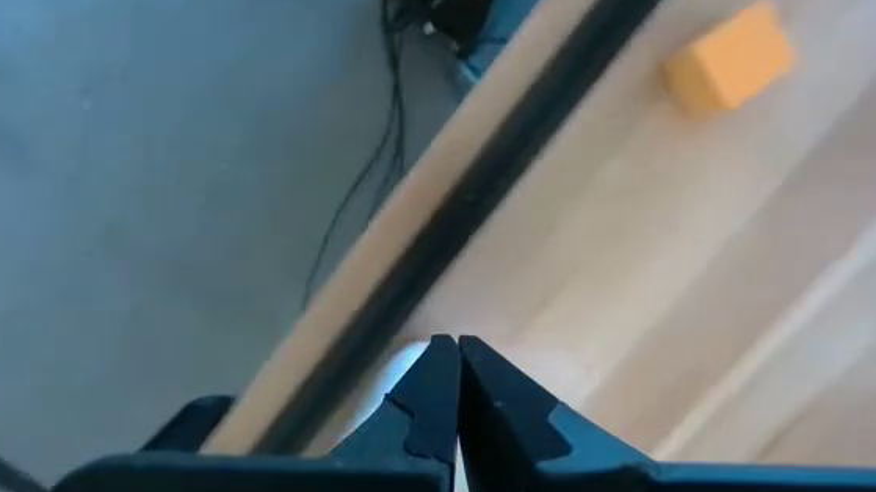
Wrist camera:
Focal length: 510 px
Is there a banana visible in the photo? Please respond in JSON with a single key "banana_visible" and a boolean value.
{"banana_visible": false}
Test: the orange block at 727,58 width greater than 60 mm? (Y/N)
N
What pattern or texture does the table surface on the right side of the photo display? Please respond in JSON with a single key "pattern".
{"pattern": "diagonal bands of lighter and darker wood tones"}
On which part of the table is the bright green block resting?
The block is orange, not green; it rests at the upper right.
